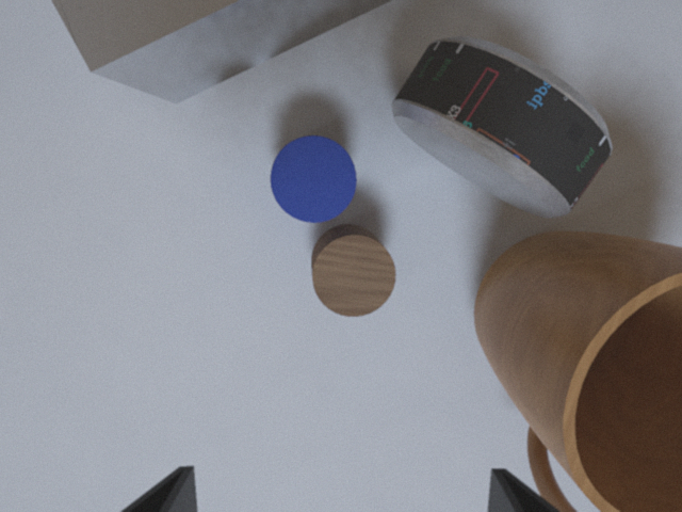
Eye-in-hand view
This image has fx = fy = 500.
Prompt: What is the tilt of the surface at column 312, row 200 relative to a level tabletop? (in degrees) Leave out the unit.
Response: 0

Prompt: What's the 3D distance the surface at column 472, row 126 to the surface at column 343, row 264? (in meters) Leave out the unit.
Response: 0.08

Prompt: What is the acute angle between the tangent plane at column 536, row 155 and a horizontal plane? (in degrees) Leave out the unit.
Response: 5

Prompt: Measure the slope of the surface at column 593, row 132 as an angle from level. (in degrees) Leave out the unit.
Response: 25

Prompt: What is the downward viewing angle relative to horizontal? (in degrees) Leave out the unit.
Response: 77

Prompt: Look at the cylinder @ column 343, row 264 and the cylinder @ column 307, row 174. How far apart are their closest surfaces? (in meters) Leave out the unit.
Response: 0.01

